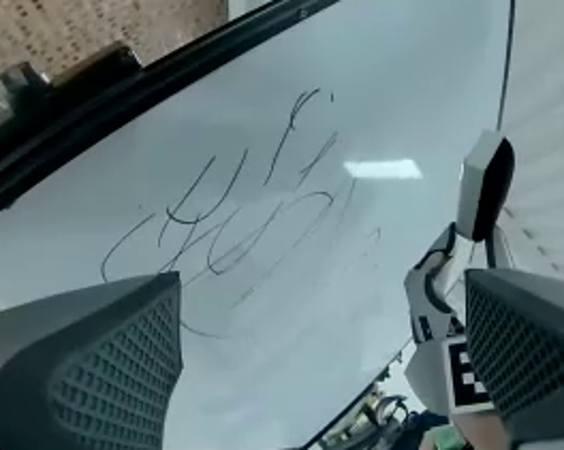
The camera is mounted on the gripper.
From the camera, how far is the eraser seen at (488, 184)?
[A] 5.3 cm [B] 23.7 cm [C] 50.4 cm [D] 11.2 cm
[B]
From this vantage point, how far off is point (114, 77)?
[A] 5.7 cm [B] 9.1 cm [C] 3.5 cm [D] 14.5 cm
[D]
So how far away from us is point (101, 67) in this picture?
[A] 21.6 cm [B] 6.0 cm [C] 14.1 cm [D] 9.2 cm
[C]
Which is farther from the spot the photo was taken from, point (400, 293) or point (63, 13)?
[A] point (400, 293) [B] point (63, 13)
[B]
